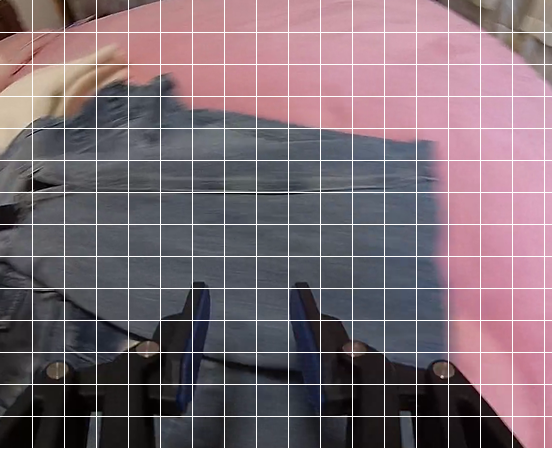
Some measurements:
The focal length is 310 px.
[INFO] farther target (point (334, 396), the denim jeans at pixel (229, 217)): denim jeans at pixel (229, 217)
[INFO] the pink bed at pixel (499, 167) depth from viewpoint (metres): 0.242
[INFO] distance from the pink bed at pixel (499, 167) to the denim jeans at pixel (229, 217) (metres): 0.263
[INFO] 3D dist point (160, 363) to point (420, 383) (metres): 0.072
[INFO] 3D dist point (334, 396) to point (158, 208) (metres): 0.214
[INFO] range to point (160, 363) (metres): 0.073
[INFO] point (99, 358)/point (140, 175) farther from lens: point (140, 175)
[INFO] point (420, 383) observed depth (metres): 0.071
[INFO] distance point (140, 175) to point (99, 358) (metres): 0.165
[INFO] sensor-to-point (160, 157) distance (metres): 0.269
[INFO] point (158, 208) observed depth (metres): 0.241
